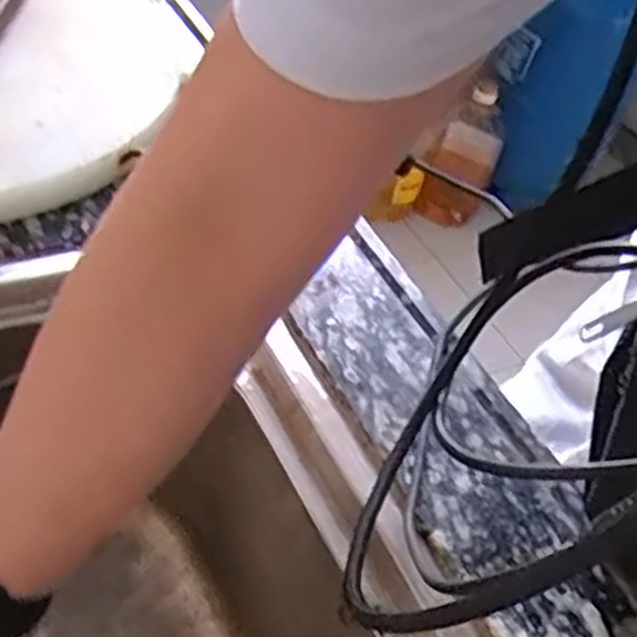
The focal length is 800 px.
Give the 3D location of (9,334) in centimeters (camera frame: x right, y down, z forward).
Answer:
(-18.0, 0.9, 44.9)

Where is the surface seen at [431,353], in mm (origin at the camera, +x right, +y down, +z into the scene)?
(61, 21, 455)

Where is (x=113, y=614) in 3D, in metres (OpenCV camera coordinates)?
(-0.134, 0.195, 0.501)

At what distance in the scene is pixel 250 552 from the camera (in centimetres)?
50.4

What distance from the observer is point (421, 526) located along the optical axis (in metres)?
0.373

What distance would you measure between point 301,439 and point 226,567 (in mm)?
135

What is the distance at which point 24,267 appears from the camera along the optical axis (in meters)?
0.458

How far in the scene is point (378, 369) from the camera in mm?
441

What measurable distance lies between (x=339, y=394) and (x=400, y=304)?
85mm

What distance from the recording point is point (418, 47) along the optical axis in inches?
9.62

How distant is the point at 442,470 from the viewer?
39.6 cm

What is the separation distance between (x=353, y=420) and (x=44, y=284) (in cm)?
19.6

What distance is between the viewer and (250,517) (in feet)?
1.668

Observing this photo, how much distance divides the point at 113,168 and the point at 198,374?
26.9cm

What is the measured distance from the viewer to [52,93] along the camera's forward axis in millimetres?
578

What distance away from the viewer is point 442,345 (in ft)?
1.495
